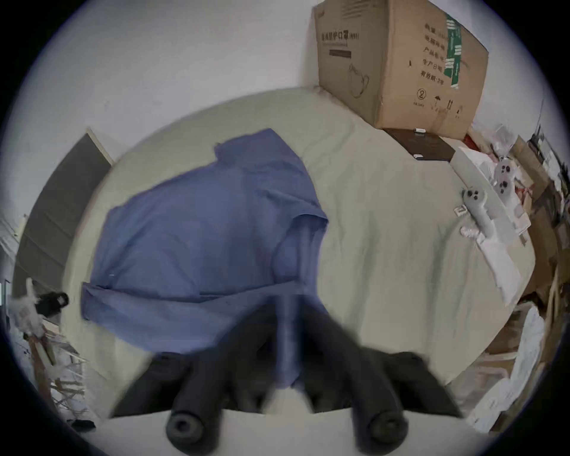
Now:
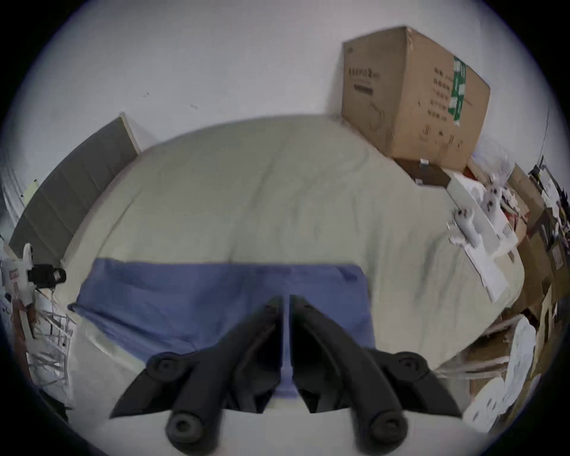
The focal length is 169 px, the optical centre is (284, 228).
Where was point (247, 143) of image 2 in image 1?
[211, 133]
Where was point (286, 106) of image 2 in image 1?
[255, 84]
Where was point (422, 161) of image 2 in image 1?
[418, 131]
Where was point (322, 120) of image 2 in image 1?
[297, 92]
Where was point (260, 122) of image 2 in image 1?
[227, 106]
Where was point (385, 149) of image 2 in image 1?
[372, 118]
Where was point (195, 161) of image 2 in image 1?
[158, 165]
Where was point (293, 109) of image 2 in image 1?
[263, 85]
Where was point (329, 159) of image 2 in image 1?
[304, 138]
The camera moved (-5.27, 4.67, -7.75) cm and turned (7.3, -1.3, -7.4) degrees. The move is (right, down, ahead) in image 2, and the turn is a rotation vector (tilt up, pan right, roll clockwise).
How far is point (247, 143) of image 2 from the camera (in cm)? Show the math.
Match in image 1: (211, 133)
Lens distortion: too large to triangulate
Depth by eye ≈ 61.6 cm
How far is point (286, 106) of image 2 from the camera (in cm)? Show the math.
Match in image 1: (255, 84)
Lens distortion: too large to triangulate
Depth by eye ≈ 85.2 cm
